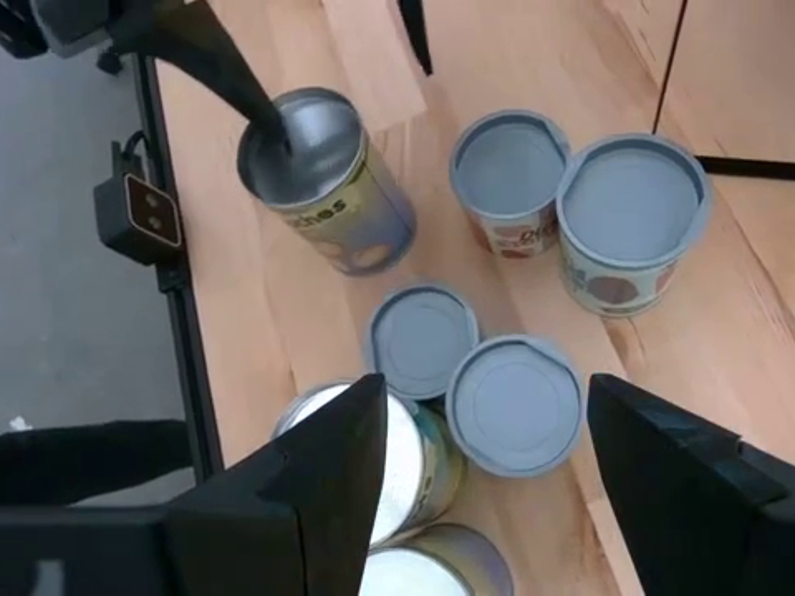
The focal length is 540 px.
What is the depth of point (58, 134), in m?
1.592
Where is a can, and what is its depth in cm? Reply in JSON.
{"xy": [325, 184], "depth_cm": 25.2}
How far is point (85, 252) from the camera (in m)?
1.436
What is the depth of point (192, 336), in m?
0.356
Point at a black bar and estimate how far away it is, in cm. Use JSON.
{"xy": [174, 272], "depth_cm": 37.0}
